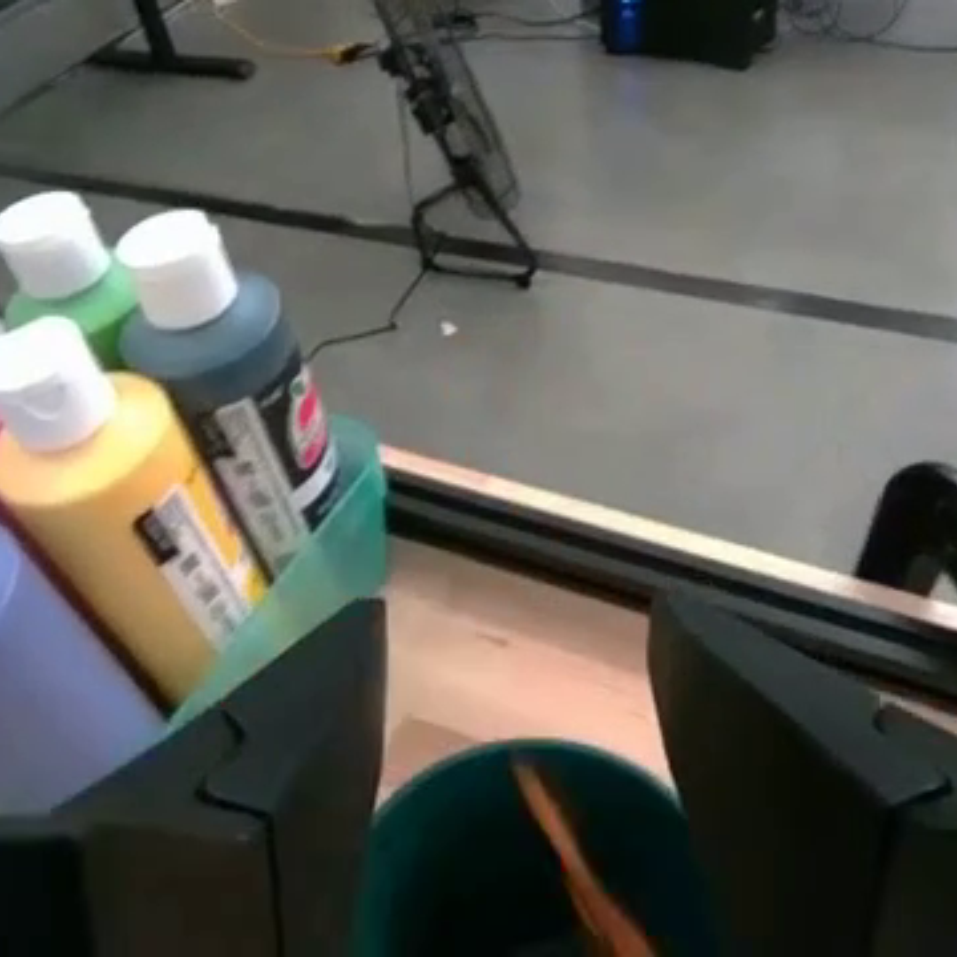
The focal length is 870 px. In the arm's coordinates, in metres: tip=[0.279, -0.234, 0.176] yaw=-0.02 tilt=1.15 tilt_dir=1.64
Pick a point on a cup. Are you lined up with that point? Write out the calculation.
Cup: pixel (501, 854)
Where the gripper would land if it went straight down: (605, 928)
Gap right in the picture: about -0.022 m
Gap up in the picture: about 0.018 m
Picture right, in the arm's axes = (cos(yaw), sin(yaw)) = (cos(-0.02), sin(-0.02)) = (1.000, -0.020)
Picture up, in the arm's axes = (-sin(yaw), cos(yaw)) = (0.020, 1.000)
Move = gap right * picture right + gap up * picture up = -0.022 * (1.000, -0.020) + 0.018 * (0.020, 1.000) = (-0.022, 0.018) m
New position = tip + move = (0.279, -0.234) + (-0.022, 0.018) = (0.257, -0.216) m
Length of the move = sqrt((-0.022)^2 + 0.018^2) = 0.028 m
Lined up (within 0.02 m)? 0.028 >= 0.02, so no
